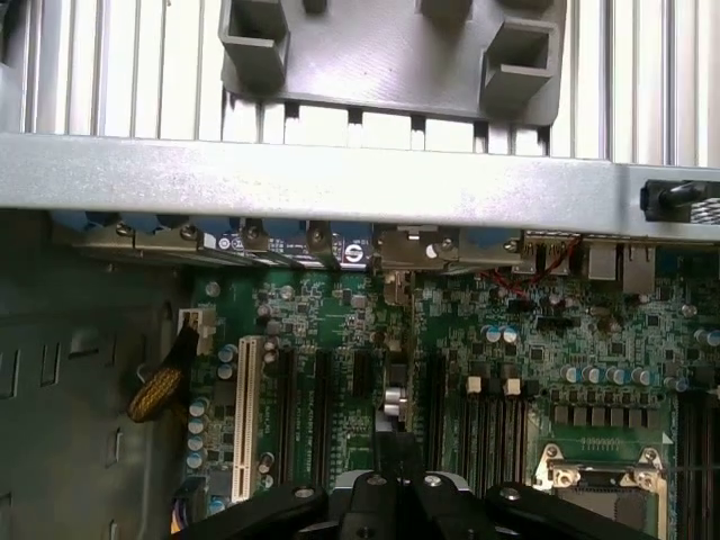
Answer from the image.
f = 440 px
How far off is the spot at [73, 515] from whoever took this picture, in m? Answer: It's roughly 0.159 m from the lens.
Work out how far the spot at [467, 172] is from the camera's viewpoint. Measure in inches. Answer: 3.8 in.
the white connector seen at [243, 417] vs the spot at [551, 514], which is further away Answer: Looks like the white connector seen at [243, 417].
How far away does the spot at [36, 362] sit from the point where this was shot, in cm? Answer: 13.7 cm from the camera.
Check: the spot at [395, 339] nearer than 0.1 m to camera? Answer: No
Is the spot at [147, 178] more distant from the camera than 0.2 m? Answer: No
